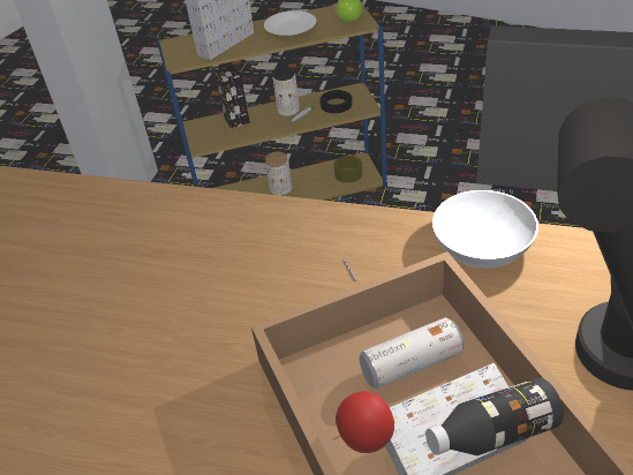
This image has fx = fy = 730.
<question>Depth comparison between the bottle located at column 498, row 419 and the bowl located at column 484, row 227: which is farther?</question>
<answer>bowl</answer>
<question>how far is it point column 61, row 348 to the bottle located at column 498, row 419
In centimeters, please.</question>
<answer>63.7</answer>
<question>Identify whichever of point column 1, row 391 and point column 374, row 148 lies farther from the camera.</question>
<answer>point column 374, row 148</answer>
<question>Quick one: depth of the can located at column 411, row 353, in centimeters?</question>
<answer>93.7</answer>
